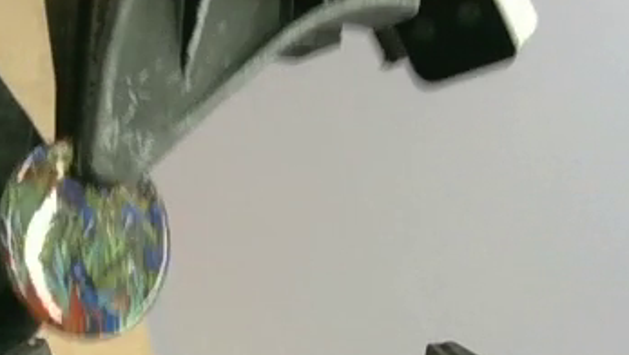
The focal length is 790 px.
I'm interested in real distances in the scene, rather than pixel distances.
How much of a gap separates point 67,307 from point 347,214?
563mm

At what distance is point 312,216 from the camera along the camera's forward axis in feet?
2.379

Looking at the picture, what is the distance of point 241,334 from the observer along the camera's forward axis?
2.313 feet

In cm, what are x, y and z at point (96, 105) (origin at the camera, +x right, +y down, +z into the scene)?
(-4.8, -1.6, 17.0)

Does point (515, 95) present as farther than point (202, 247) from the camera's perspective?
No

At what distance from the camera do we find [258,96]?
30.42 inches

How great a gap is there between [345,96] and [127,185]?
586mm

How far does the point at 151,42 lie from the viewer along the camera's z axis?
183mm

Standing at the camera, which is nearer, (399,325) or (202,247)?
(399,325)

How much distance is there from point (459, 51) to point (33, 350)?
0.645 feet

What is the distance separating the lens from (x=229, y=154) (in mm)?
761

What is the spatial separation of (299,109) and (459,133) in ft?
0.501

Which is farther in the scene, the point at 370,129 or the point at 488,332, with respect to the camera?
the point at 370,129

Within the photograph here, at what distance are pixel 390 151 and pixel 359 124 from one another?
1.59 inches

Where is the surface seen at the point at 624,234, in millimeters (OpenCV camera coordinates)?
(247, 45, 652)

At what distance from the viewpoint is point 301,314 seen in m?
0.699

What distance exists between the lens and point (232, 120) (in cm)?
77.1

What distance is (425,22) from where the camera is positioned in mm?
284

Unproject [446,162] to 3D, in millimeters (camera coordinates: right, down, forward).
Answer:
(115, -14, 710)

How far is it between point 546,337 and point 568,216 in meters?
0.100

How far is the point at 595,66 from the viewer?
0.672 meters
